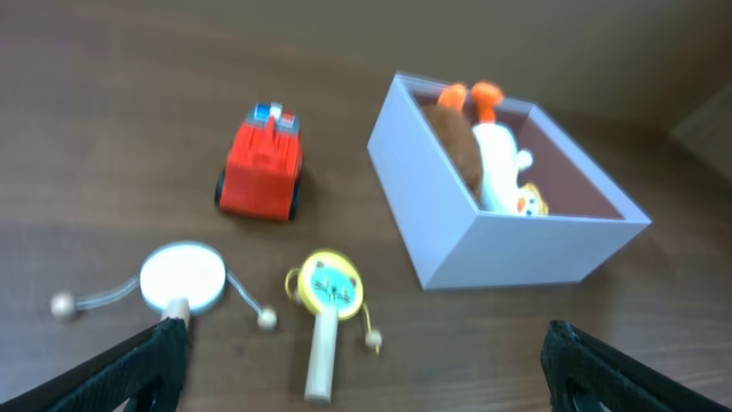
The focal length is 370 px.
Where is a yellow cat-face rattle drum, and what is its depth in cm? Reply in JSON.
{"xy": [328, 293], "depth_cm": 25.5}
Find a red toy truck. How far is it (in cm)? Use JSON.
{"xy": [257, 188], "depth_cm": 26.5}
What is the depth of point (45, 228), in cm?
24.1
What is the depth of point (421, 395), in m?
0.24
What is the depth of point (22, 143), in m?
0.28
